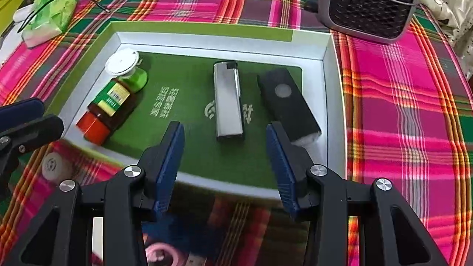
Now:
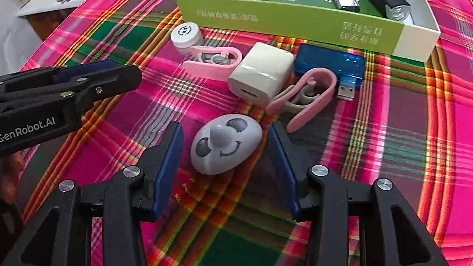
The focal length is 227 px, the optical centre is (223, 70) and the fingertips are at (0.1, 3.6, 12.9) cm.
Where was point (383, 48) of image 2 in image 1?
[262, 203]
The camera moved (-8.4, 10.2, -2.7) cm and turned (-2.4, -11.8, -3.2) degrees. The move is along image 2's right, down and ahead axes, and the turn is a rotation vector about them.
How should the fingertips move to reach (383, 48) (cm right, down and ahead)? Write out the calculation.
Same point in image 1: (262, 203)
Lens distortion: too large to triangulate
Depth by eye ≈ 15.1 cm
Right of the camera ≈ 13.0 cm
Down from the camera ≈ -1.8 cm
From the fingertips = (right, down, depth) - fingertips = (13.0, -1.8, 15.1) - (0.1, 3.6, 12.9) = (12.9, -5.4, 2.2) cm
Would closing now pinch that exact spot? no
